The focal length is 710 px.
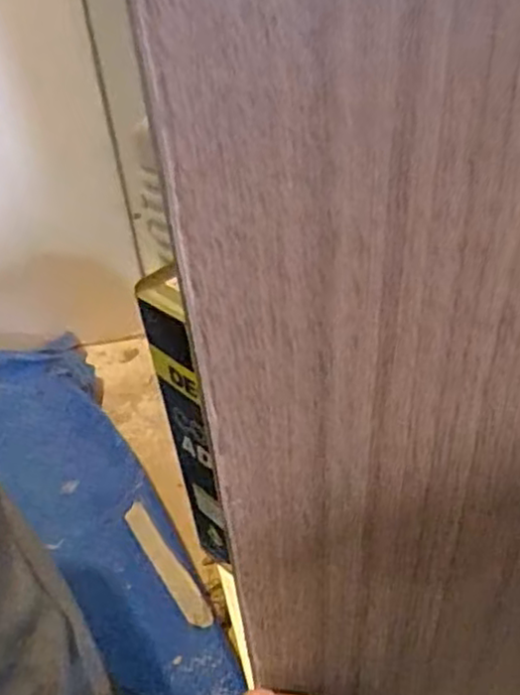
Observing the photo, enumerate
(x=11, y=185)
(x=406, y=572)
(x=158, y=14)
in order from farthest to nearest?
(x=11, y=185) > (x=406, y=572) > (x=158, y=14)

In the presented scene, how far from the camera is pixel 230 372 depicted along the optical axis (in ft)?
0.669

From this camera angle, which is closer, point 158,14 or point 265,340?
point 158,14

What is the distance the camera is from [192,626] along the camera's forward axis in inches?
23.57

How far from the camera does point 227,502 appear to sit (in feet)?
0.768

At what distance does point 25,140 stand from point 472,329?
2.377ft

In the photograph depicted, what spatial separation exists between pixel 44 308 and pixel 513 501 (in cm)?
76.0

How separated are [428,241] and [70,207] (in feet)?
2.422

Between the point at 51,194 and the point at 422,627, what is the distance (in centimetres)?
69.5

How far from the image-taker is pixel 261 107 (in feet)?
0.530

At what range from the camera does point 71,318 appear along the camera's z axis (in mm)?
940

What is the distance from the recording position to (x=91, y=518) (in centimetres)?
70.7

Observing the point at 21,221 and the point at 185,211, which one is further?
the point at 21,221

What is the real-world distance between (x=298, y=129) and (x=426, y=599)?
0.738 ft

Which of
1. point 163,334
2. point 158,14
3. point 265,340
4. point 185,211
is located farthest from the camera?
point 163,334

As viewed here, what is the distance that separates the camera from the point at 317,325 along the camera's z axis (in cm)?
20.0

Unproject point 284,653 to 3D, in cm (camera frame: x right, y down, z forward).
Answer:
(1.1, 13.4, 30.2)

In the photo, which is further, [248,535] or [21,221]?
[21,221]

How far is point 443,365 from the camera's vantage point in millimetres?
225

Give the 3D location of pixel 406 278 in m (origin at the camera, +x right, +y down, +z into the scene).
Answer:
(0.041, -0.019, 0.197)

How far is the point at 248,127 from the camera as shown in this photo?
0.163 m

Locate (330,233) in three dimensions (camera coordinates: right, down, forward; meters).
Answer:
(0.018, -0.029, 0.185)

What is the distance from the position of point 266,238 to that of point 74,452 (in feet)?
2.185
